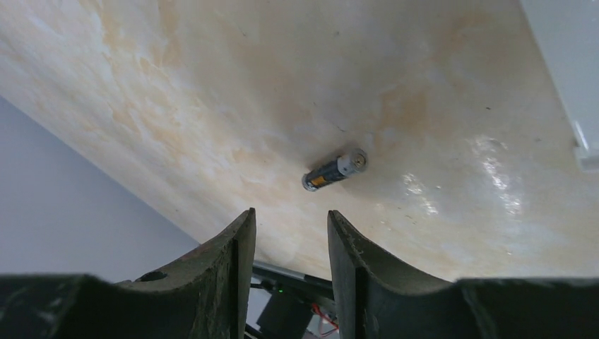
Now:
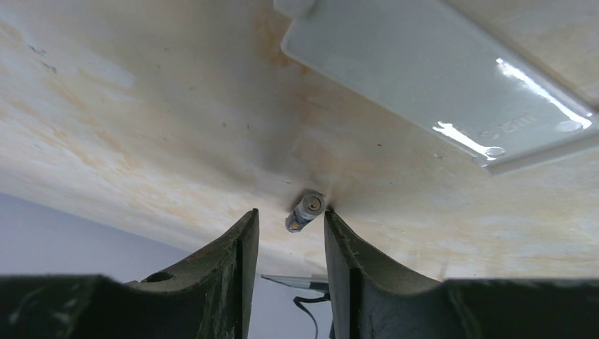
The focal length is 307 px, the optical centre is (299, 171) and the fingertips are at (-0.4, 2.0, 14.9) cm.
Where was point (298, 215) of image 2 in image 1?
[334, 168]
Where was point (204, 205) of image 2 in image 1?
[212, 137]
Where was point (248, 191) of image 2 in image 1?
[284, 130]
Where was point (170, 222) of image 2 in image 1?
[147, 149]
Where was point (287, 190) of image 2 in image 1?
[331, 140]
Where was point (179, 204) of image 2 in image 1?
[180, 128]
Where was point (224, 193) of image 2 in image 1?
[249, 128]
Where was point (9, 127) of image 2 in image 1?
out of view
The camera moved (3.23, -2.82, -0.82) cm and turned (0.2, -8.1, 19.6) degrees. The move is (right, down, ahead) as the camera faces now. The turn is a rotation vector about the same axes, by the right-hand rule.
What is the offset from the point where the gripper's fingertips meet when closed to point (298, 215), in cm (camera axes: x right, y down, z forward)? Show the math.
In image 1: (334, 168)
Lens distortion: small
Without the rotation = (334, 168) rotated by (-0.2, 8.1, -19.6) degrees = (375, 150)
Disparity in x = 375 - 298 = 77 px
Pixels from centre = 375 - 299 = 76 px
Depth = (focal length × move right - pixels from centre × move ahead) / disparity = (307 × 3.23 - 76 × (-0.82)) / 77 = (991.61 - (-62.32)) / 77 = 1053.93 / 77 = 13.7 cm
Right of the camera = (x - centre x) × depth / focal length = (298 - 299) × 13.7 / 307 = 0.0 cm
Down from the camera = (y - centre y) × depth / focal length = (215 - 171) × 13.7 / 307 = 2.0 cm
From the fingertips = (right, down, depth) - fingertips = (0.0, 2.0, 13.7) - (-0.4, 2.0, 14.9) = (0.4, 0.0, -1.2) cm
Between the fingers? maybe
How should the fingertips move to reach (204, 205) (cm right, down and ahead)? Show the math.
In image 1: (212, 137)
Lens distortion: small
Without the rotation = (212, 137) rotated by (-0.2, 8.1, -19.6) degrees = (251, 162)
Disparity in x = 251 - 204 = 47 px
Pixels from centre = 251 - 299 = -48 px
Depth = (focal length × move right - pixels from centre × move ahead) / disparity = (307 × 3.23 - (-48) × (-0.82)) / 47 = (991.61 - 39.36) / 47 = 952.25 / 47 = 20.3 cm
Right of the camera = (x - centre x) × depth / focal length = (204 - 299) × 20.3 / 307 = -6.3 cm
Down from the camera = (y - centre y) × depth / focal length = (205 - 171) × 20.3 / 307 = 2.2 cm
From the fingertips = (right, down, depth) - fingertips = (-6.3, 2.2, 20.3) - (-0.4, 2.0, 14.9) = (-5.9, 0.2, 5.4) cm
Between the fingers? no
